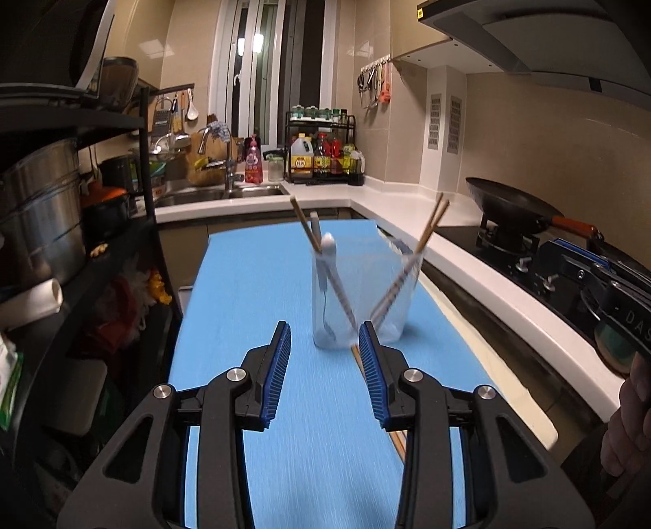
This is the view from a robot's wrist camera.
> Can you tell me which is farther away, the white counter @ column 467, row 260 or the white spoon @ column 328, row 253?
white counter
> How far apart are the white counter @ column 467, row 260 and the white spoon @ column 328, row 253 in real space, point to point in m? Leave out the unit.
0.413
> Need depth of the blue mat @ column 252, row 293 from the camera. [m] Leave out the unit.
0.471
> How far is the chopstick @ column 303, row 221 from where the picture was taken in m? Leave out the unit.
0.271
> Which sits closer to the camera, pixel column 236, row 398 or the black wok @ column 509, row 203, in this frame?
pixel column 236, row 398
> For pixel column 348, row 403 and pixel column 378, row 161, whose distance to the camera is larger?
pixel column 378, row 161
> what depth is pixel column 496, row 258 at
[m] Leave out the unit.
0.538
> From the blue mat @ column 252, row 293, how far is the black wok @ column 509, row 203 in m? Leave out the unit.
0.633
